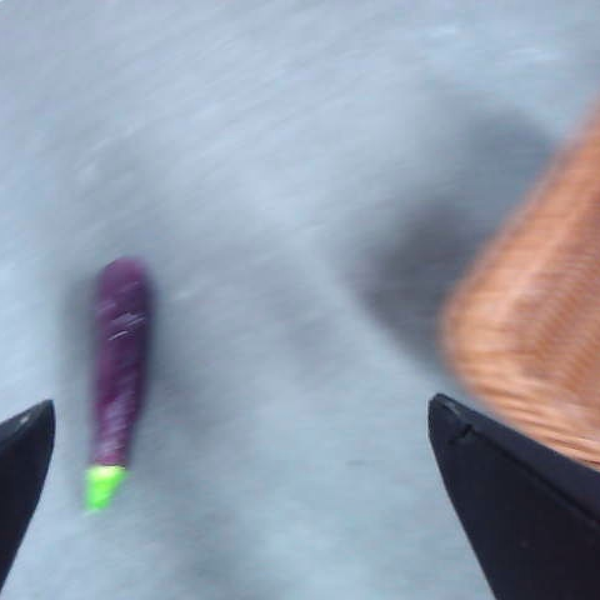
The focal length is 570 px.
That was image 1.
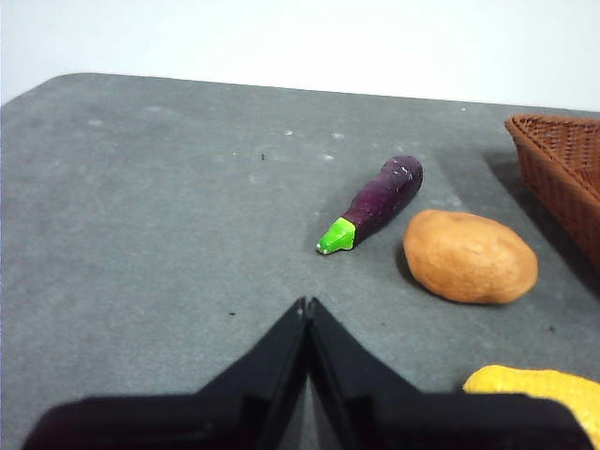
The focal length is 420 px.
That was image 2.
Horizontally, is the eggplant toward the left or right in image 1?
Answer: Left.
